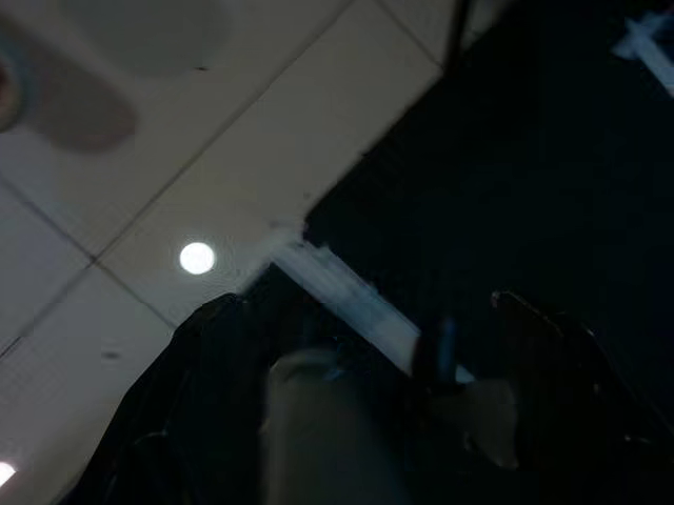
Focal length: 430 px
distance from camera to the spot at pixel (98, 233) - 63.9 centimetres
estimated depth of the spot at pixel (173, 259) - 65.1 centimetres
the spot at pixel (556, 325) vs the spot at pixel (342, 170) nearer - the spot at pixel (556, 325)
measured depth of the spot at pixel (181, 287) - 65.0 centimetres
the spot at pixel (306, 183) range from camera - 67.4 centimetres
